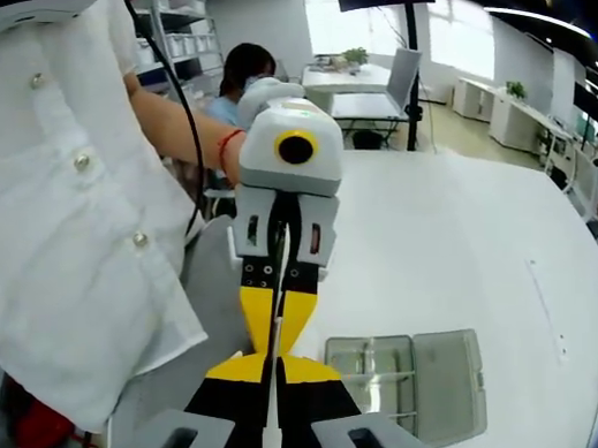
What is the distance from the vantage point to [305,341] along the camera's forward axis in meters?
0.33

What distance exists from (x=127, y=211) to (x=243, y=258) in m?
0.11

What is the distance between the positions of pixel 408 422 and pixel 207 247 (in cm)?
35.4

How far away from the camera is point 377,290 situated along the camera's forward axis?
382 millimetres

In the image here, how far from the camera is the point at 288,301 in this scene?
0.492 feet

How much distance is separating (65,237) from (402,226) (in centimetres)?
53.8

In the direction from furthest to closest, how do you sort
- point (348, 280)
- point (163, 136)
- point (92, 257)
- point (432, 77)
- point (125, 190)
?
1. point (432, 77)
2. point (348, 280)
3. point (163, 136)
4. point (125, 190)
5. point (92, 257)

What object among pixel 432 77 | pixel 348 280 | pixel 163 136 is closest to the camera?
pixel 163 136

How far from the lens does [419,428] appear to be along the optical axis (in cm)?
18.8

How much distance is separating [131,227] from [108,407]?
0.17 m

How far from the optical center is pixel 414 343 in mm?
267

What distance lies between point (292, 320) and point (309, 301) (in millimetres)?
18

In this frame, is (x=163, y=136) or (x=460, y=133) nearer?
(x=163, y=136)

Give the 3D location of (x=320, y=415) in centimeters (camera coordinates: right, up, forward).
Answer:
(0.8, -5.7, 5.7)

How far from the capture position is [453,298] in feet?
1.15

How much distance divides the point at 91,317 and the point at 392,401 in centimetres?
35.1

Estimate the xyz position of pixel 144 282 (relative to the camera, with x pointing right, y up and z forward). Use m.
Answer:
(-0.133, -0.049, 0.176)

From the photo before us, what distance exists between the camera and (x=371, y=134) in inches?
75.91

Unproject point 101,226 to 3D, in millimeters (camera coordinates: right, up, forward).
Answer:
(-147, 2, 140)

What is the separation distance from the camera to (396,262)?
42.3 cm

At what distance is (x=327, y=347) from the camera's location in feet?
0.92

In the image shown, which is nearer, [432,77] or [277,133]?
[277,133]

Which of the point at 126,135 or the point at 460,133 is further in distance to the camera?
the point at 460,133
